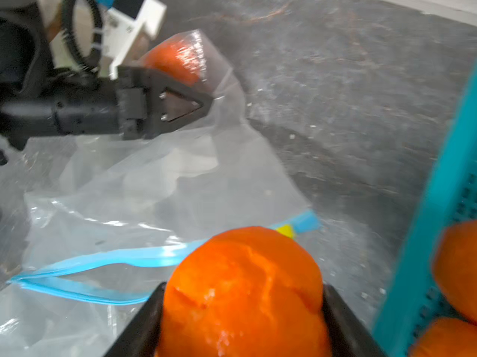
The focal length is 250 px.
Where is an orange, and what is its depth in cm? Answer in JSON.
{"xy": [242, 318], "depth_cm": 7.0}
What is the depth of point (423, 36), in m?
0.308
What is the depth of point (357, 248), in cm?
23.7
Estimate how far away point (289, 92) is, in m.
0.320
